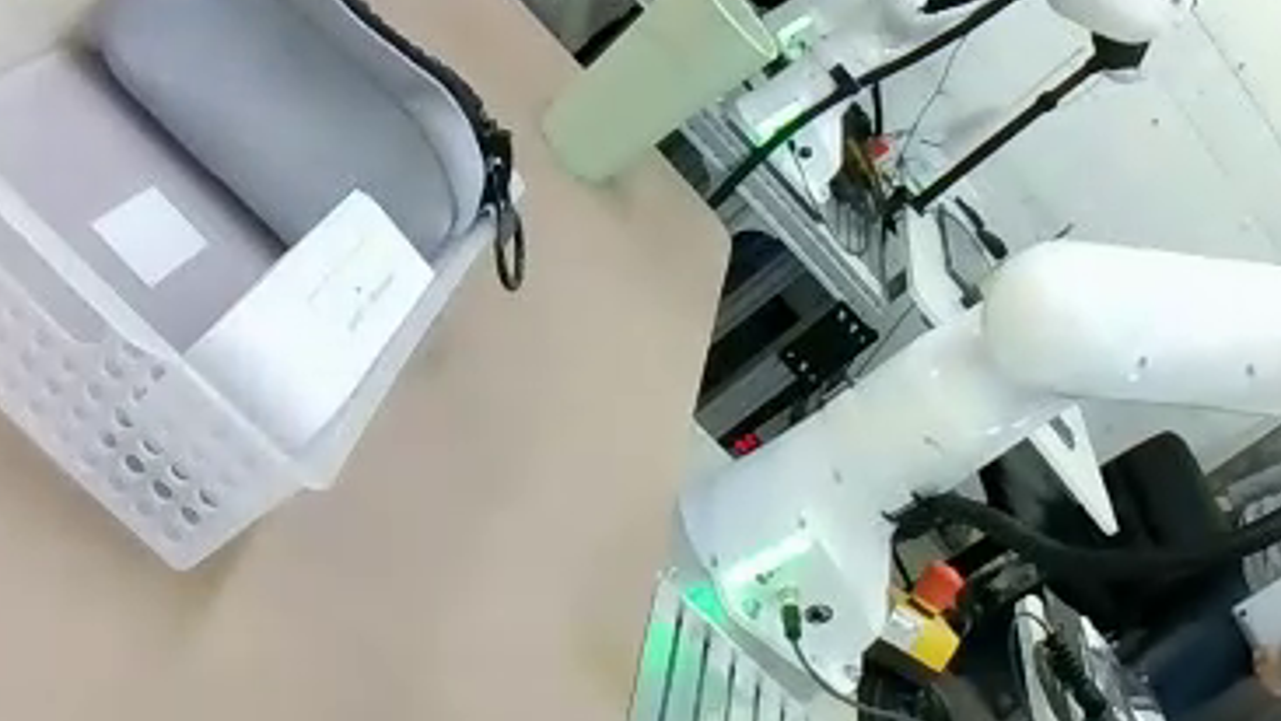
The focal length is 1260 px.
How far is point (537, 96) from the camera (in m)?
0.93
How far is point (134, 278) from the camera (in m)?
0.46
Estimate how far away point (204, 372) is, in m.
0.36
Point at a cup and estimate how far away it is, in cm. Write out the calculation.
Position in the image: (698, 43)
Endpoints: (556, 153), (745, 2)
Size in pixels = sqrt((745 - 556)^2 + (153 - 2)^2) = 242 px
Actual size ≈ 17.5 cm
Depth = focal length * actual size / size in pixels = 1260 * 17.5 / 242 = 91.1 cm
